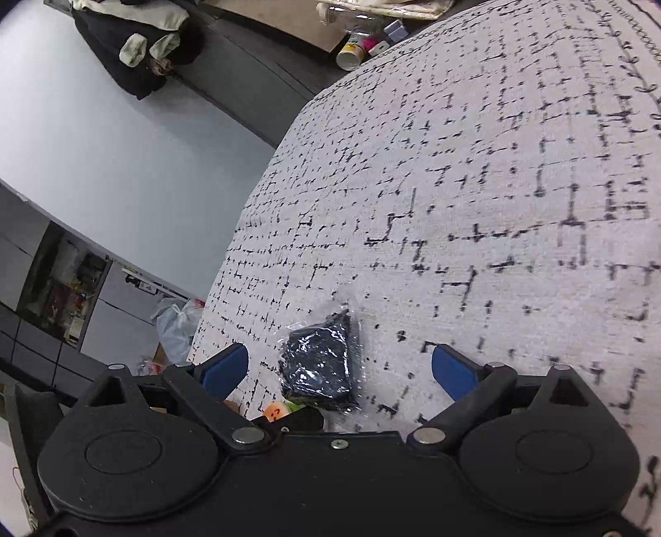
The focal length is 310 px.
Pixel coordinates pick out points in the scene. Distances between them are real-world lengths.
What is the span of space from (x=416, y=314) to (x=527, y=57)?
0.795 feet

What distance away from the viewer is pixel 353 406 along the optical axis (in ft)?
0.580

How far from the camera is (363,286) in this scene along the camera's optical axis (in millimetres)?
221

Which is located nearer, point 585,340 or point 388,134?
point 585,340

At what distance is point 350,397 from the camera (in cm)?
17.6

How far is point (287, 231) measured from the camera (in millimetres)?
366

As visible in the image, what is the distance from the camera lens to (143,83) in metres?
0.972

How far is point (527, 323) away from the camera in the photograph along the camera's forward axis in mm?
115

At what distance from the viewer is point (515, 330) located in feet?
0.388

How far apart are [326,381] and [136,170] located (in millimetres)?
1406

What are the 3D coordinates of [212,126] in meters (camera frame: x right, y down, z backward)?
(-0.649, -0.744, -1.352)

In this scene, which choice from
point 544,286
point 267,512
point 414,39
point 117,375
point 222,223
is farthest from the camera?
point 222,223

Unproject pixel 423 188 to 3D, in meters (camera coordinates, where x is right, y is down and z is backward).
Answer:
(0.062, -0.062, -0.216)

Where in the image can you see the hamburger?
(275, 411)

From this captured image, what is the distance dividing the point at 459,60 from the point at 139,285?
1.691m

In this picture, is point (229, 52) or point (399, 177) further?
point (229, 52)

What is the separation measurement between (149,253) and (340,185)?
1.207m

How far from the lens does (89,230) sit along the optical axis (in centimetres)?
98.8
